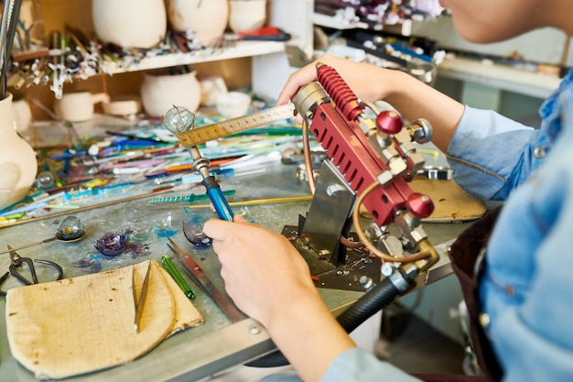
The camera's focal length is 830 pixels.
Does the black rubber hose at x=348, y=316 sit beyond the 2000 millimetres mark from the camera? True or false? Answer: false
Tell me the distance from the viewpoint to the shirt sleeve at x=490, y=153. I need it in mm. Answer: 1049
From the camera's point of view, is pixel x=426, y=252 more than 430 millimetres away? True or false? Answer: true
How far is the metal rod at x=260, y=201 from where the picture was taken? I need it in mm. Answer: 1095
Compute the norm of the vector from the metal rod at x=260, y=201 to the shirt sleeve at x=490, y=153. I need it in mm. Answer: 300
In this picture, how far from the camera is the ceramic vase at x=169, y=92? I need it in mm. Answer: 1346
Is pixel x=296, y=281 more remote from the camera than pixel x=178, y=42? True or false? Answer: false
